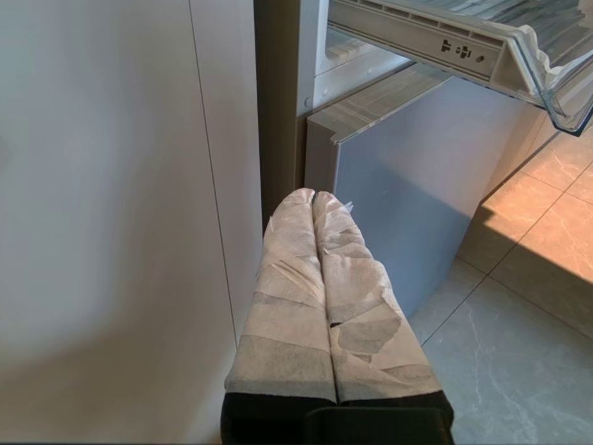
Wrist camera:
(1) From where this photo was taken, how far away is pixel [283, 189] (cm)? Answer in JSON.
Solution: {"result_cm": 53.9}
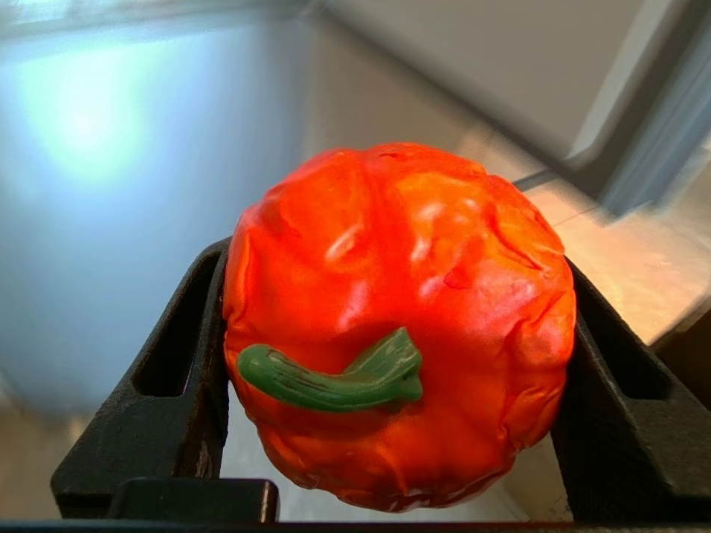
(2) From where this photo was taken, how far away is pixel [10, 131] (cm)? Answer in JSON.
Solution: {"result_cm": 58.5}
